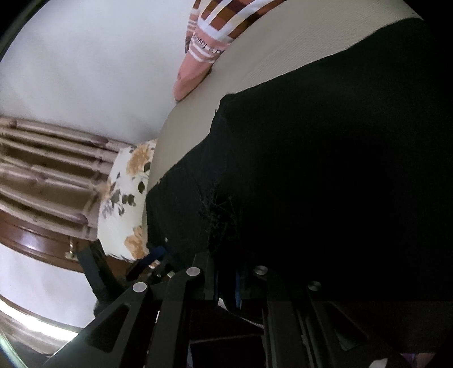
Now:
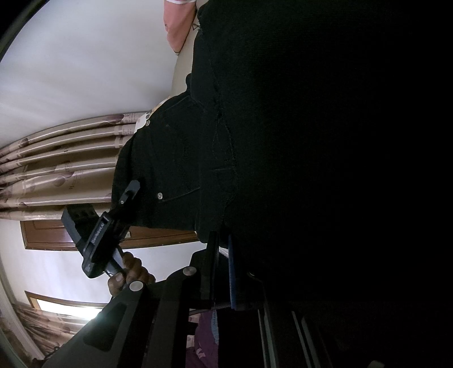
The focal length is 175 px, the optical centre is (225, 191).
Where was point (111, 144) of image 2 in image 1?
[89, 165]
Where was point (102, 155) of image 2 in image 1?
[77, 173]
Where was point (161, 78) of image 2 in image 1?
[152, 117]
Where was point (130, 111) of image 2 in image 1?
[115, 139]
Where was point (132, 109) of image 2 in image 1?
[117, 137]
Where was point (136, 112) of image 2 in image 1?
[120, 142]
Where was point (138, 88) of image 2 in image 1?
[129, 120]
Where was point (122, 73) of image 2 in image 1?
[121, 100]
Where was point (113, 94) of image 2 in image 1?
[105, 117]
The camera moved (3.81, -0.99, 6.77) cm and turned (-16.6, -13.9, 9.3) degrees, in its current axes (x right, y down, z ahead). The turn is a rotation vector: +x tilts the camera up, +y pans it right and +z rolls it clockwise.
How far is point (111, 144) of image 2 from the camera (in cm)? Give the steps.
Same point in image 1: (89, 165)
Lens distortion: too large to triangulate
Depth by eye: about 87.5 cm
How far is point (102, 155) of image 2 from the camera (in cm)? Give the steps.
Same point in image 1: (77, 173)
Lens distortion: too large to triangulate
Depth by eye: about 90.3 cm
